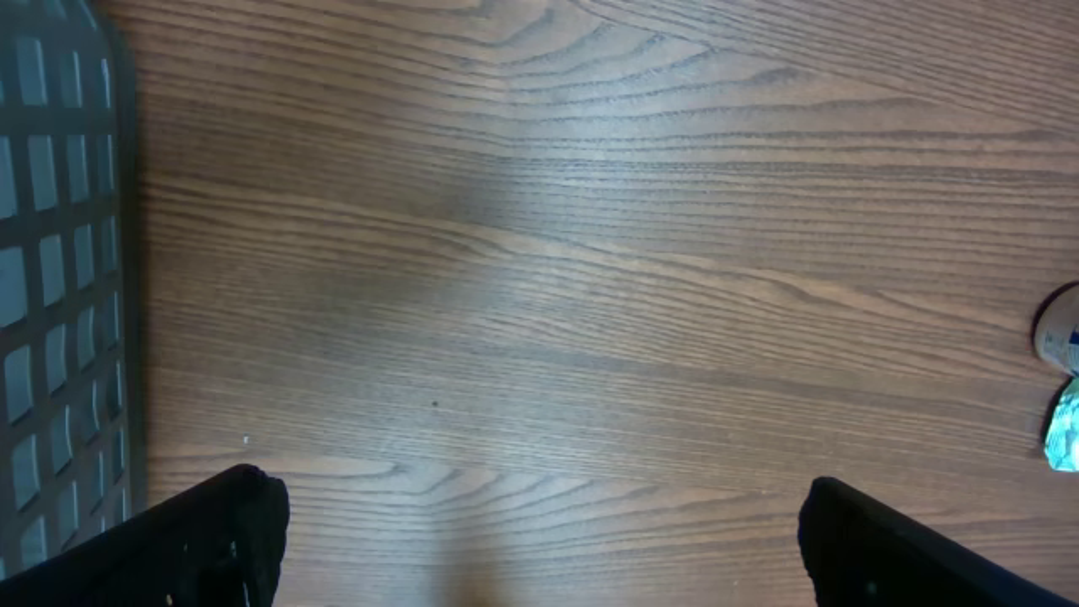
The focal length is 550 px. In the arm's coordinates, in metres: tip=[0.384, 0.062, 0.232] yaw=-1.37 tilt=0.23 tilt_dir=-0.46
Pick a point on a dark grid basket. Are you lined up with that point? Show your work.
Dark grid basket: pixel (73, 461)
Spot straight below the gripper: (482, 253)
Error right in the image ~ -0.181 m
Error up in the image ~ -0.071 m
Image right, in the arm's axes = (cos(yaw), sin(yaw)) = (cos(-1.37), sin(-1.37)) = (0.199, -0.980)
Image up, in the arm's axes = (-sin(yaw), cos(yaw)) = (0.980, 0.199)
Move = error right * image right + error up * image up = -0.181 * (0.199, -0.980) + (-0.071) * (0.980, 0.199) = (-0.106, 0.163) m
New position = tip + move = (0.384, 0.062) + (-0.106, 0.163) = (0.278, 0.225) m
Distance to move = sqrt((-0.106)**2 + 0.163**2) = 0.194 m
Lined up (within 0.02 m)? 0.194 >= 0.02, so no
